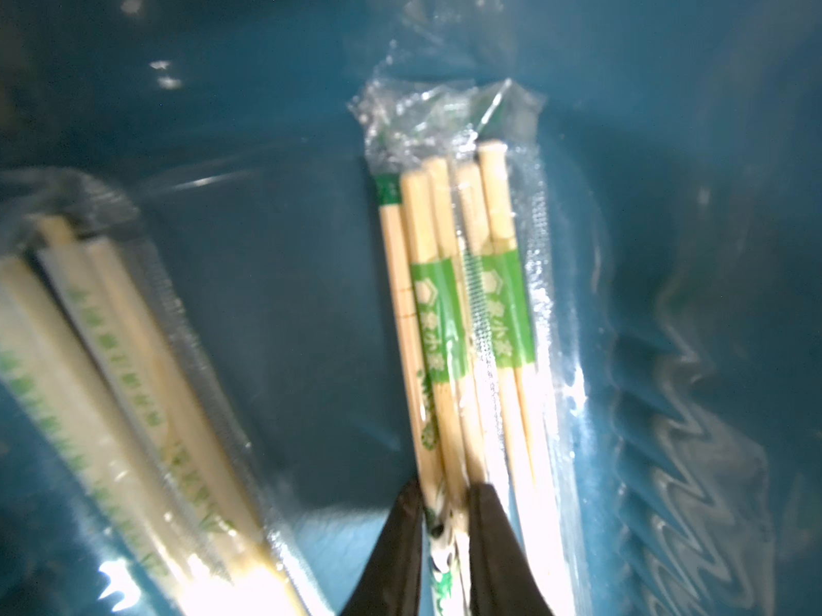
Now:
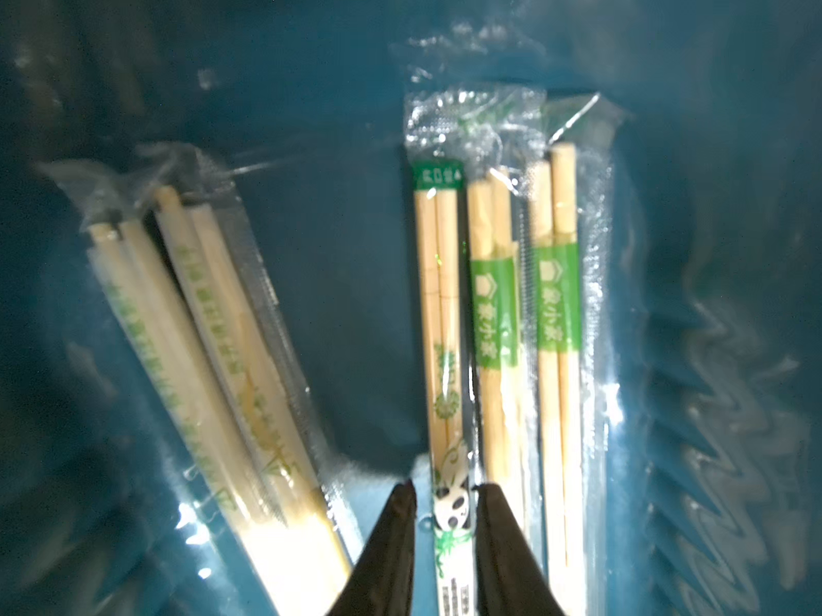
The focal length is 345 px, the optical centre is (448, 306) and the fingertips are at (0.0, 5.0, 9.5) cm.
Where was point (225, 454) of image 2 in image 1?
[151, 514]
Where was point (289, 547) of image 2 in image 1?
[236, 606]
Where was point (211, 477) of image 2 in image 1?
[135, 543]
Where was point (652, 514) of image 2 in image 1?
[626, 535]
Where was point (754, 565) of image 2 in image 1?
[719, 587]
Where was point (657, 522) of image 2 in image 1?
[629, 541]
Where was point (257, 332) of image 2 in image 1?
[179, 378]
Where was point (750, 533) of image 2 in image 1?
[715, 556]
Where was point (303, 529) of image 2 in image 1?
[251, 583]
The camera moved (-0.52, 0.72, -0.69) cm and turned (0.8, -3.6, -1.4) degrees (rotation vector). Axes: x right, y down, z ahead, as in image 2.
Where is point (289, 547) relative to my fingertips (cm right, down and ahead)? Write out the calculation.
Same point in image 1: (236, 606)
Lens distortion: small
Without the rotation = (236, 606) rotated by (-0.8, 3.6, 1.4) degrees = (255, 599)
Disparity in y = 599 - 547 = 52 px
Pixels from centre = 599 - 306 = 293 px
Depth = (focal length × move down - pixels from centre × move ahead) / disparity = (345 × 0.72 - 293 × (-0.69)) / 52 = (248.4 - (-202.17)) / 52 = 450.57 / 52 = 8.7 cm
Right of the camera ≈ -4.0 cm
Down from the camera ≈ 5.7 cm
From the fingertips = (right, down, depth) - fingertips = (-4.0, 5.7, 8.7) - (0.0, 5.0, 9.5) = (-4.0, 0.7, -0.8) cm
Between the fingers? maybe
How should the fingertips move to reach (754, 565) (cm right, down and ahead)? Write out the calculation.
Same point in image 1: (719, 587)
Lens distortion: small
Without the rotation = (719, 587) rotated by (-0.8, 3.6, 1.4) degrees = (752, 618)
Disparity in y = 618 - 565 = 53 px
Pixels from centre = 618 - 306 = 312 px
Depth = (focal length × move down - pixels from centre × move ahead) / disparity = (345 × 0.72 - 312 × (-0.69)) / 53 = (248.4 - (-215.28)) / 53 = 463.68 / 53 = 8.7 cm
Right of the camera ≈ 7.8 cm
Down from the camera ≈ 6.2 cm
From the fingertips = (right, down, depth) - fingertips = (7.8, 6.2, 8.7) - (0.0, 5.0, 9.5) = (7.8, 1.2, -0.8) cm
Between the fingers? no
